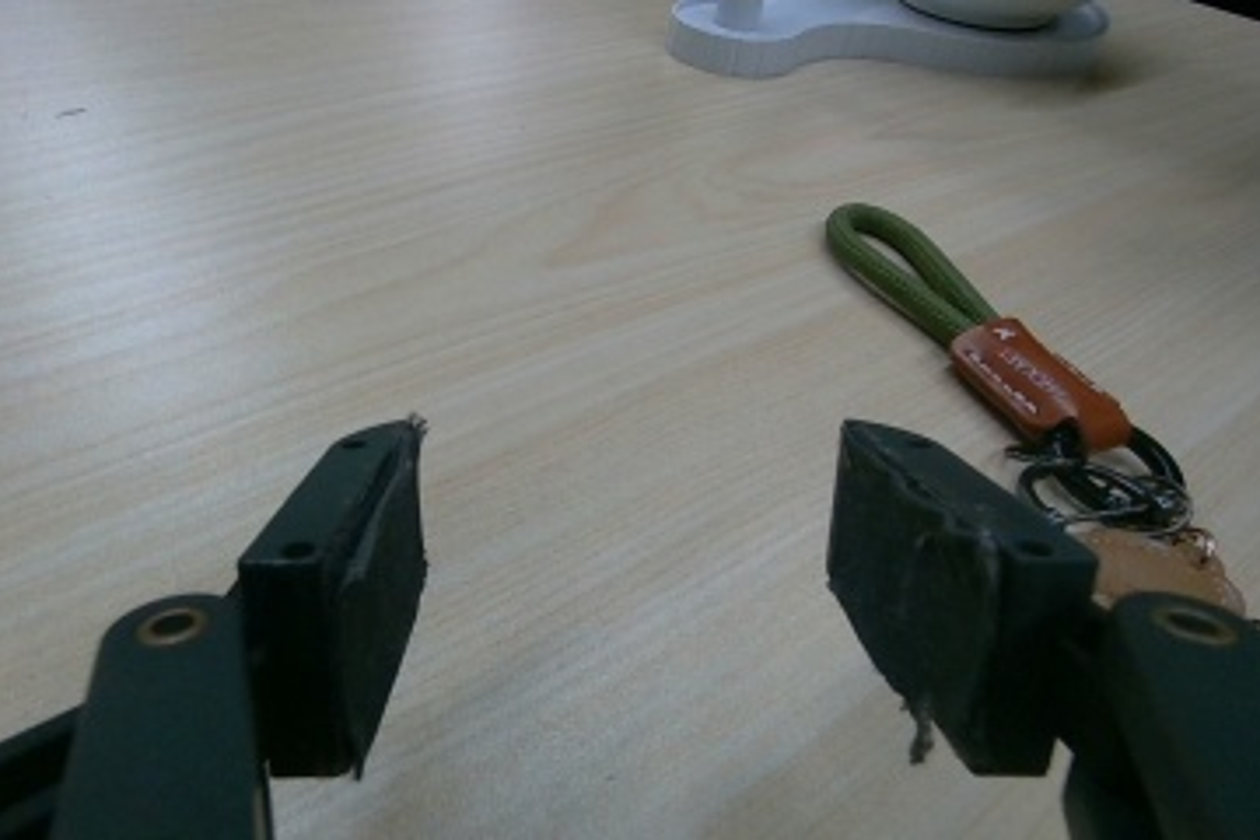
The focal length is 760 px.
If the image is read out row by row starting from the top, is the tan leather charm at pixel [1146, 565] reached after the orange tag at pixel [1034, 386]? yes
Suppose the lens faces south horizontally: is the orange tag at pixel [1034, 386] more to the west or east of the image centre? west
